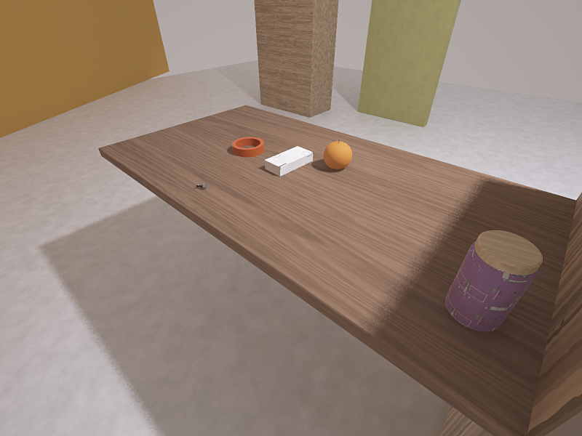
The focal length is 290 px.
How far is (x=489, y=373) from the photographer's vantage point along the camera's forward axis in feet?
1.208

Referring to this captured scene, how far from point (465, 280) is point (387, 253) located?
0.159 meters

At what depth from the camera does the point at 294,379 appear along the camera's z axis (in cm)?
95.5

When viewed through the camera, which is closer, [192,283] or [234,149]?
[234,149]

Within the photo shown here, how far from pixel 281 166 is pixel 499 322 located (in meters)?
0.553

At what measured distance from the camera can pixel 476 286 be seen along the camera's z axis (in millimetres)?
377

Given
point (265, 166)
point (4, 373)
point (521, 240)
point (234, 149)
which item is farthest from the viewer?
point (4, 373)

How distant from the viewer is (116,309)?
1.173 m

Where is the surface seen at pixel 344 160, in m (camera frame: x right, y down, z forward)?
(0.140, -0.149, 0.766)

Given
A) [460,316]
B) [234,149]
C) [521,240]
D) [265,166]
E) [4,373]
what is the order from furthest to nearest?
[4,373]
[234,149]
[265,166]
[460,316]
[521,240]

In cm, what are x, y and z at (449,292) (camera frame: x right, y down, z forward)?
(23.5, 11.0, 43.3)

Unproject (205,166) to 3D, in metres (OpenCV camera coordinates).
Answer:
(-0.241, -0.147, 0.827)

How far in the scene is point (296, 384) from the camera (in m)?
0.944

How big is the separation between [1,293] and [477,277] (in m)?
1.721

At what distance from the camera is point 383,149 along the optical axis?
91.2cm

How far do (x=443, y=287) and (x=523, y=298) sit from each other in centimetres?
11.8

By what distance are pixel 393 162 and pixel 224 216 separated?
19.94 inches

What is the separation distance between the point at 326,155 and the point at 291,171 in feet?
0.337

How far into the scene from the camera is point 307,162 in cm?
83.3

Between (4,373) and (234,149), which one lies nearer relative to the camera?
(234,149)

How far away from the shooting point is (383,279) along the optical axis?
0.492 m

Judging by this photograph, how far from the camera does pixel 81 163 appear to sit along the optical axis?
221.4 cm

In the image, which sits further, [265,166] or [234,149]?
[234,149]
